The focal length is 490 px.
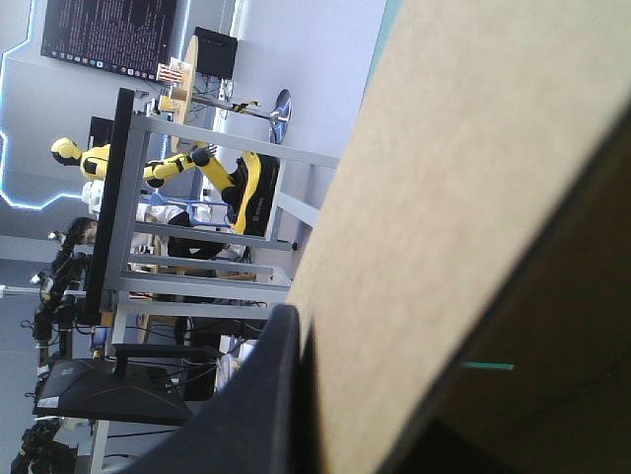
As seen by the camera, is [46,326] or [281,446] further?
[46,326]

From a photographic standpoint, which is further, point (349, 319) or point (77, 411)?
point (77, 411)

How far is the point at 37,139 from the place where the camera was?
436.0 centimetres

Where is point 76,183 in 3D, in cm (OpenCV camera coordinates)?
(-213.5, -27.4, 446.2)

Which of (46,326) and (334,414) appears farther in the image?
(46,326)

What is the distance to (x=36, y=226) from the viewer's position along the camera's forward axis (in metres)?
4.421

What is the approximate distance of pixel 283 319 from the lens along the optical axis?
106 millimetres

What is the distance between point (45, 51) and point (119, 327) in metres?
3.105

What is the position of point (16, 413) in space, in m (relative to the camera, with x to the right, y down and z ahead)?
(-1.796, 1.216, 2.995)

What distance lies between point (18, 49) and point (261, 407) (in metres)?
5.095

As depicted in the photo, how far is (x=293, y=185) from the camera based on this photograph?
99.73 inches

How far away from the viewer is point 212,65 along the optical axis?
4.562 metres

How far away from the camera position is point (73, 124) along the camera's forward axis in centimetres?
441.8

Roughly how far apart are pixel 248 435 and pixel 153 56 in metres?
4.944

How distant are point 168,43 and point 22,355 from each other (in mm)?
2895

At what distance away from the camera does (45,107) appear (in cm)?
435.2

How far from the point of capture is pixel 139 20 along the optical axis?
4.461 m
